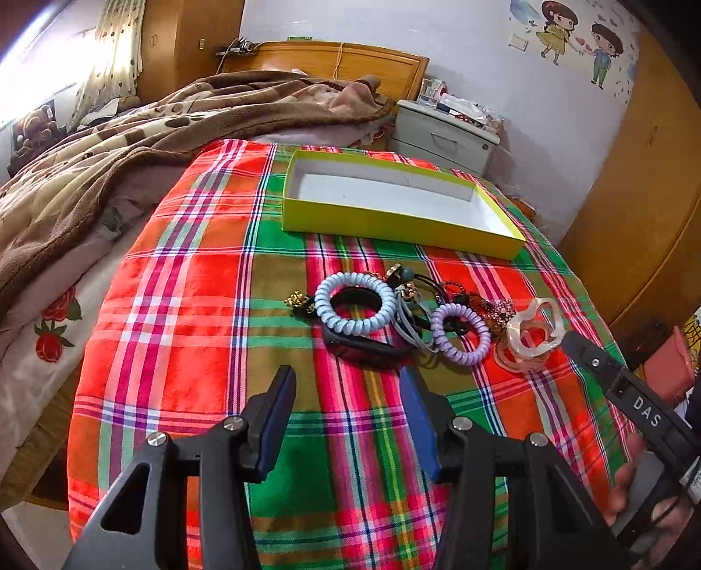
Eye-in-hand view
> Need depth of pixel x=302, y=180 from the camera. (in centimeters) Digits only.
31.3
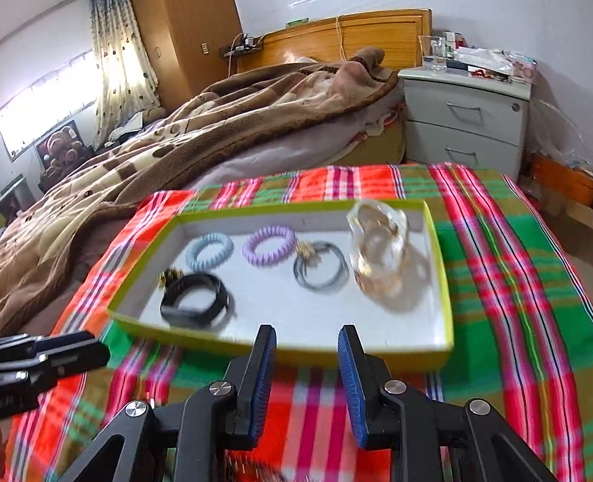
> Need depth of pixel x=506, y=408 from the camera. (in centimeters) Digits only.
11.3
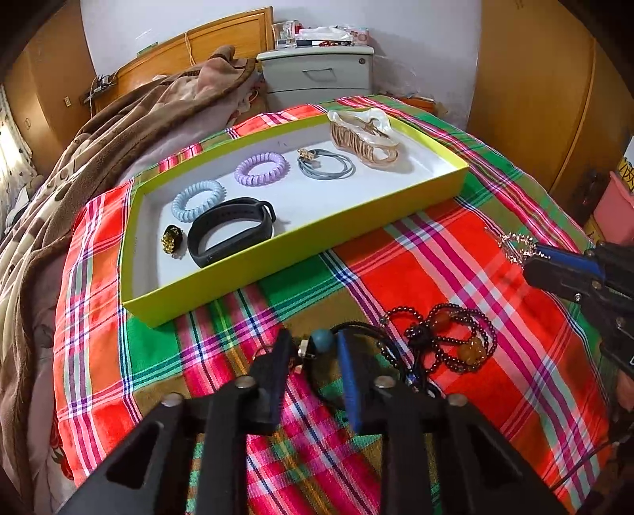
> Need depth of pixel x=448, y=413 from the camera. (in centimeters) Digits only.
5.9
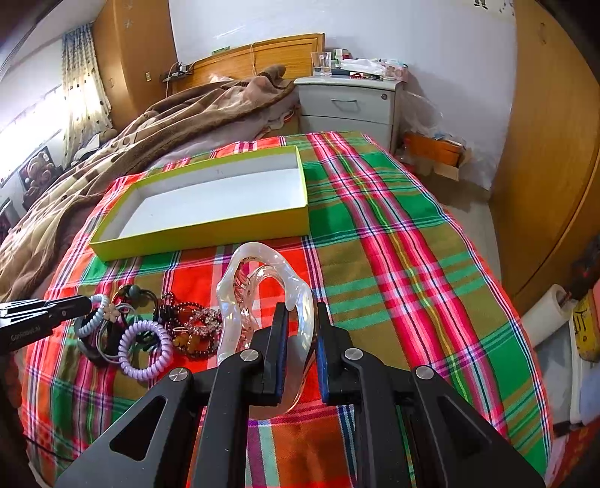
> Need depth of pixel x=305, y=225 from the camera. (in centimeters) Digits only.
21.3
